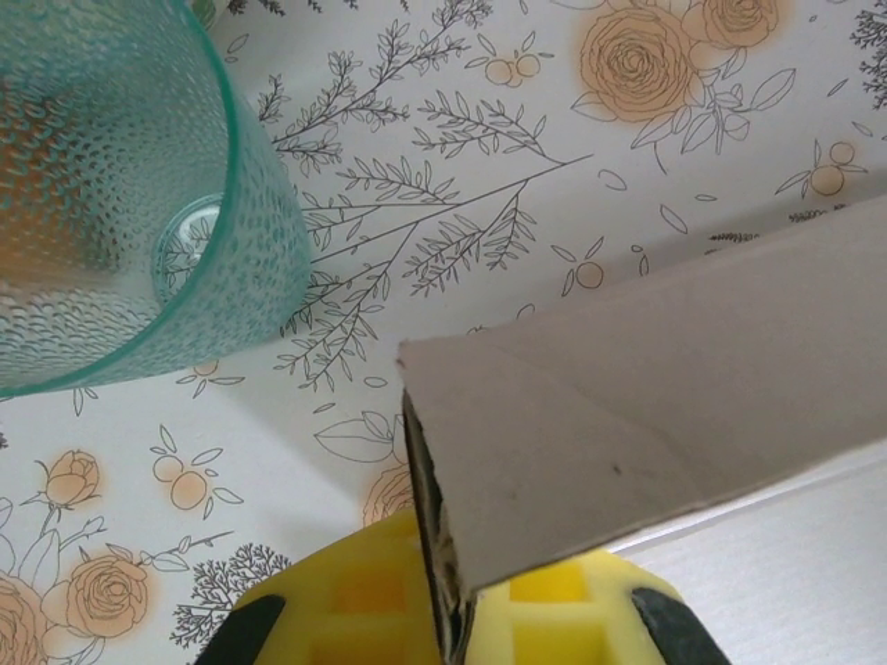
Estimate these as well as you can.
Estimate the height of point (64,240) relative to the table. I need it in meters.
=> 0.038 meters
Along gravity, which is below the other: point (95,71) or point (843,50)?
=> Point (843,50)
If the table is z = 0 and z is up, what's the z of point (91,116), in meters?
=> 0.052 meters
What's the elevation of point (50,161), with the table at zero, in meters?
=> 0.050 meters
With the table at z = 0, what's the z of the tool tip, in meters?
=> 0.085 meters
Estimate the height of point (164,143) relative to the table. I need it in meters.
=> 0.033 meters
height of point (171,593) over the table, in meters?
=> 0.000 meters
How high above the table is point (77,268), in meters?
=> 0.033 meters
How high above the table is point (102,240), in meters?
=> 0.025 meters
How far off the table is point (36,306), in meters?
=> 0.052 meters
